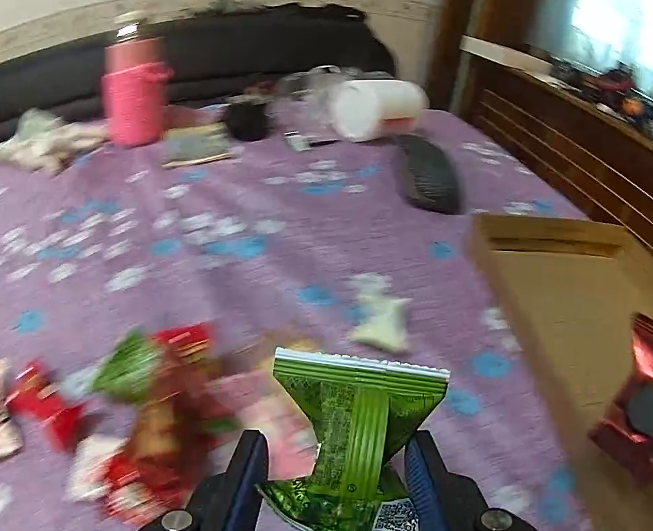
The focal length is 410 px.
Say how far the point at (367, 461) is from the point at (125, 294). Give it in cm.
approximately 24.8cm
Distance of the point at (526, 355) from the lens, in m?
approximately 0.261m
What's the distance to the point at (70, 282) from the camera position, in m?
approximately 0.290m
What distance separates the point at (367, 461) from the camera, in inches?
approximately 3.9in
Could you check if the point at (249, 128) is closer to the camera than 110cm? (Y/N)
Y
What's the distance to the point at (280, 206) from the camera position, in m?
approximately 0.390m
